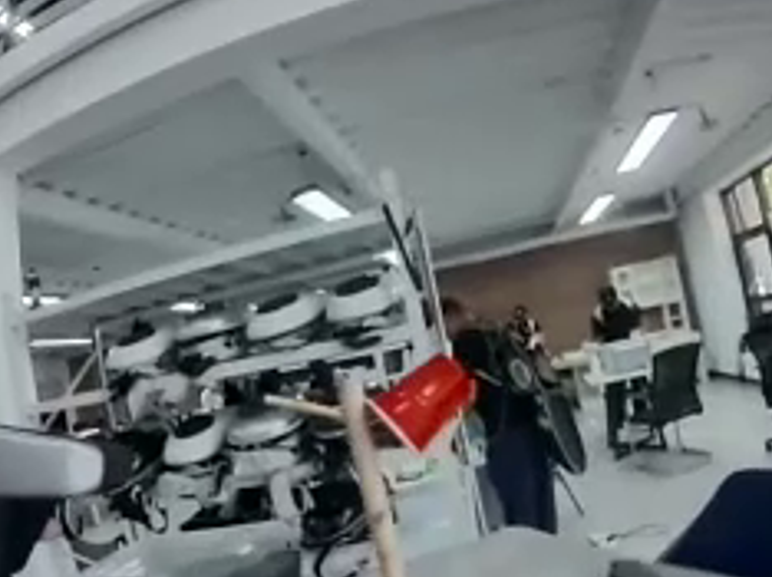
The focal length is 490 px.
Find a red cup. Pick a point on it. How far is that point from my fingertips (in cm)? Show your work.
Where the fingertips would meet: at (423, 549), depth ≈ 10.7 cm
Red cup: at (414, 403), depth ≈ 40.4 cm
Forward = object depth - fingertip depth = 40.4 - 10.7 = 29.7 cm
Right of the fingertips ≈ -2.6 cm
Down from the fingertips ≈ 1.9 cm
Distance = √(forward² + right² + down²) = √(29.7² + (-2.6)² + 1.9²) = 29.9 cm
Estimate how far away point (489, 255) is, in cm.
533.4
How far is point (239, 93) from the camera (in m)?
2.483
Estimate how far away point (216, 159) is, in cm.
314.3
